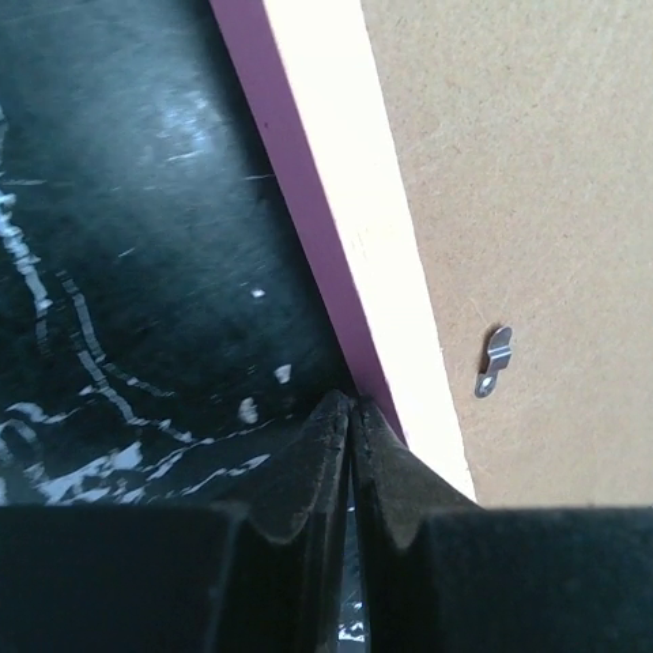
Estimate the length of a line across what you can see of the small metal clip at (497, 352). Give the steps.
Physical size ≈ 2.3 cm
Edge pixels: (485, 397), (505, 327)
Apparent size = √((505 − 485)² + (397 − 327)²) = 73 px
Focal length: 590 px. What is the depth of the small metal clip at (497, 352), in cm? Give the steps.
Distance from the camera = focal length × physical size ÷ apparent size = 590 × 2.3 ÷ 73 = 18.6 cm
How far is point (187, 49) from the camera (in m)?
0.094
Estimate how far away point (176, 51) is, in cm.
9.3
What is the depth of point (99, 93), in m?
0.090
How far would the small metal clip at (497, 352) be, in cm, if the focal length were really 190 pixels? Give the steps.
Distance from the camera = focal length × physical size ÷ apparent size = 190 × 2.3 ÷ 73 = 6.0 cm
